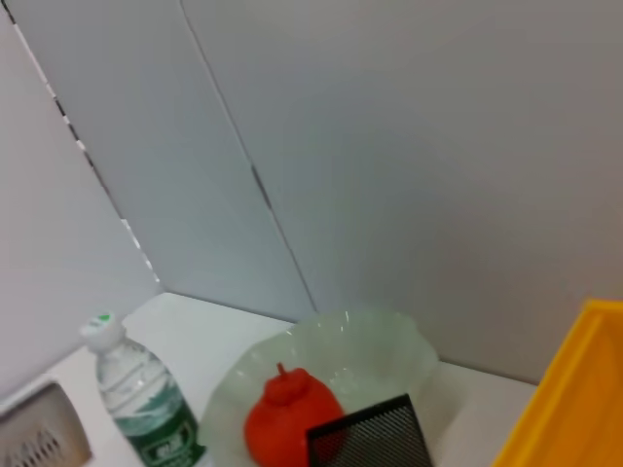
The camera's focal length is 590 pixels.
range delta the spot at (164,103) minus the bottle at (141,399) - 7 inches.
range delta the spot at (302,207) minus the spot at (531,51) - 9 inches.
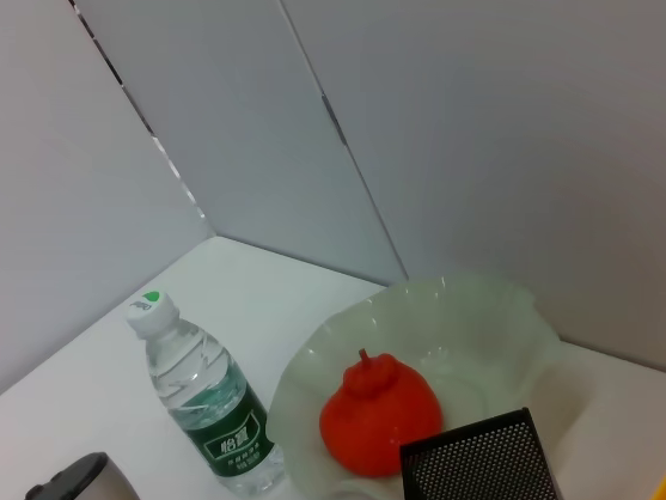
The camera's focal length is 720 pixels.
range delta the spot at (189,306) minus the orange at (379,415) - 14 inches.
